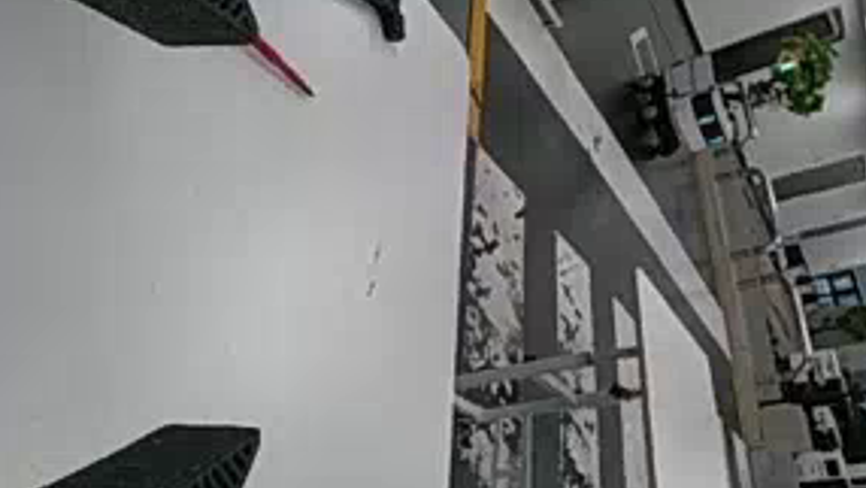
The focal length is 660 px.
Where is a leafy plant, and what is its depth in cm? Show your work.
Pixel: (803, 62)
Opposite edges: (793, 109), (813, 36)
Size in pixels = √((813 − 793)² + (109 − 36)²) = 76 px
True size ≈ 85.7 cm
Distance = focal length × true size / size in pixels = 660 × 85.7 / 76 = 744.2 cm
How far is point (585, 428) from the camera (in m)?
2.839
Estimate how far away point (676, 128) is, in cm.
526.5
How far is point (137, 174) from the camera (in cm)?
41.3
